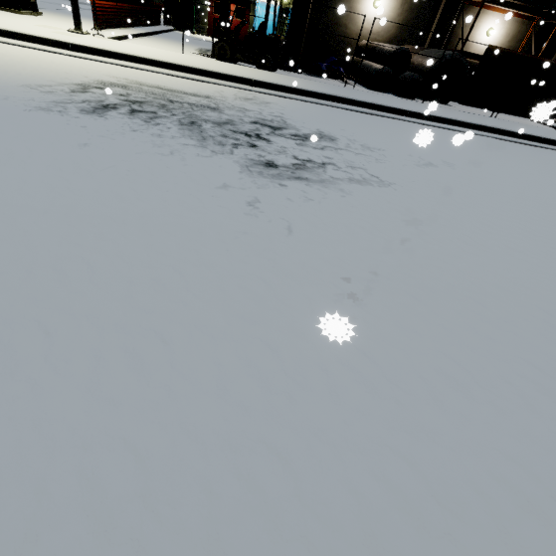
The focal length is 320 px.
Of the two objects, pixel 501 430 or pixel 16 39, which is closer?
pixel 501 430

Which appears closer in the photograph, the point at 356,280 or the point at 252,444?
the point at 252,444

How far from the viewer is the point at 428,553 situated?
131cm

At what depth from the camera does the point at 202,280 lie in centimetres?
233

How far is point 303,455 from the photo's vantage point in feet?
4.92

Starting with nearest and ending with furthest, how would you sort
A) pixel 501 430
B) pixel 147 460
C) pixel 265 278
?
pixel 147 460 → pixel 501 430 → pixel 265 278

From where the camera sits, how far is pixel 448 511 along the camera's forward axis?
4.74ft

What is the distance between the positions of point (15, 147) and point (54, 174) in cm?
80

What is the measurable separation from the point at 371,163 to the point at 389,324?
4.13 meters

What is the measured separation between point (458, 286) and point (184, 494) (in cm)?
278

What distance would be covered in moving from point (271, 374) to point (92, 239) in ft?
5.85

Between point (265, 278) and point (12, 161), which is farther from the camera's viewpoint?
point (12, 161)

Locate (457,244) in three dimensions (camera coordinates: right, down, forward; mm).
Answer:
(2033, -383, 3749)

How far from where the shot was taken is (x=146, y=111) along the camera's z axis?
554 cm

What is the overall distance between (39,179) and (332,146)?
478 centimetres

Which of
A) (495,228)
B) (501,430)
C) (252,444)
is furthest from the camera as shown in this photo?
(495,228)

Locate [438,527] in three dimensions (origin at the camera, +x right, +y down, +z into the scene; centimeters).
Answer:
(69, 108, 139)

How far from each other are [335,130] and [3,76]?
6.51 m

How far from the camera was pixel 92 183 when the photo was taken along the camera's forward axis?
10.3ft

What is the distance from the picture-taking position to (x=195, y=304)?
2132mm

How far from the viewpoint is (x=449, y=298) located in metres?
2.81

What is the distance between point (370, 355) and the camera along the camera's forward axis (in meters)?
2.11

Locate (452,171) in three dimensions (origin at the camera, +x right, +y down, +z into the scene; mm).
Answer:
(3322, -2039, 6322)
